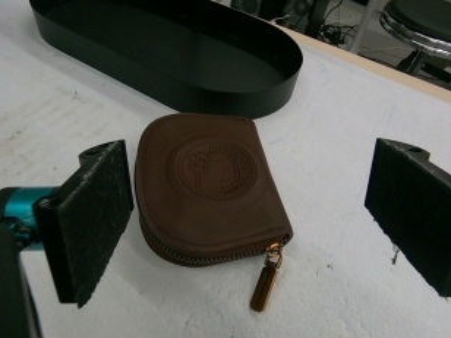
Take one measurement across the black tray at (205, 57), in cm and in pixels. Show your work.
Physical size: about 23.9 cm
Edge pixels: (54, 46), (300, 63)
Apparent size = sqrt((300 - 54)^2 + (63 - 46)^2) = 247 px
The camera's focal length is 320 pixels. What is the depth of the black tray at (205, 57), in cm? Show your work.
Depth = focal length * physical size / apparent size = 320 * 23.9 / 247 = 31.0 cm
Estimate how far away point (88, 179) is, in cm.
8.2
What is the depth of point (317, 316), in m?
0.168
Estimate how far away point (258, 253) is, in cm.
18.1
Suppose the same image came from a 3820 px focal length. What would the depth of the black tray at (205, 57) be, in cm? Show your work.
Depth = focal length * physical size / apparent size = 3820 * 23.9 / 247 = 369.6 cm
